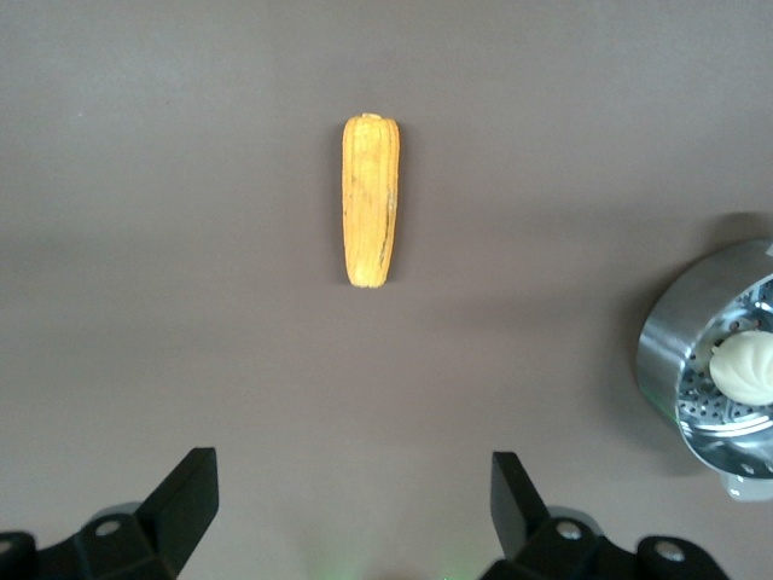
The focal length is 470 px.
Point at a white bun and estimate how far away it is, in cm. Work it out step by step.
Pixel: (749, 365)
Opposite edges: (740, 332), (740, 402)
Size in pixels = 402 - 332 = 70 px
Physical size ~ 7.4 cm
Depth = focal length * physical size / size in pixels = 470 * 7.4 / 70 = 49.7 cm
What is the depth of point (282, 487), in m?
0.568
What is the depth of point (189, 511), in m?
0.128
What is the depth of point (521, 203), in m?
0.457
